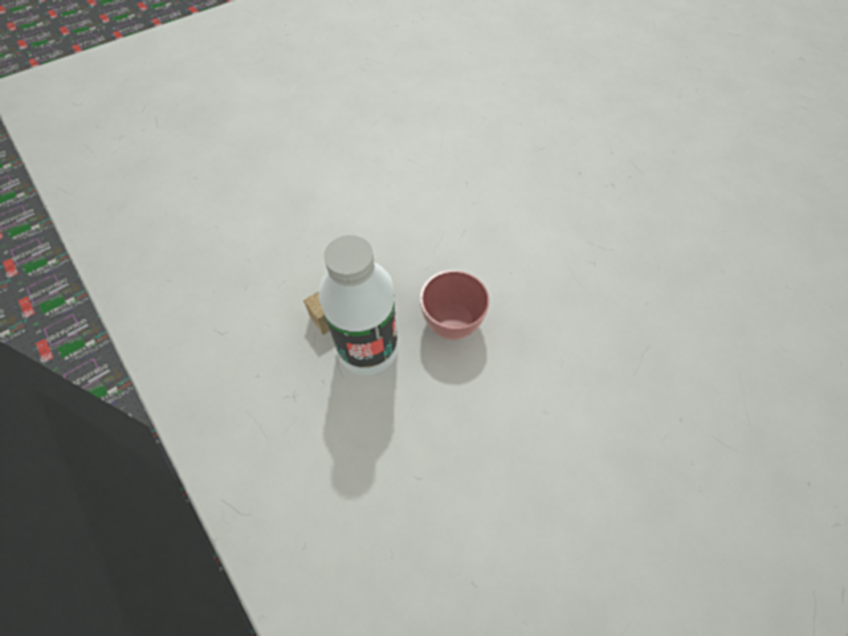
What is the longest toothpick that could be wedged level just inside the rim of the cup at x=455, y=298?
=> 53 mm
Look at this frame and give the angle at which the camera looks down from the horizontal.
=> 60°
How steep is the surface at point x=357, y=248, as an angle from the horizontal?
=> 0°
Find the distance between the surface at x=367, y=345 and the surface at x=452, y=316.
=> 100 mm
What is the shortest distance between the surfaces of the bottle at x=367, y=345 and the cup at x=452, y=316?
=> 23 mm
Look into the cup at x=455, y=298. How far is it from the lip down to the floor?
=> 36 mm
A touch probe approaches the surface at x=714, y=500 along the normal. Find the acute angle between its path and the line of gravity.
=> 0°
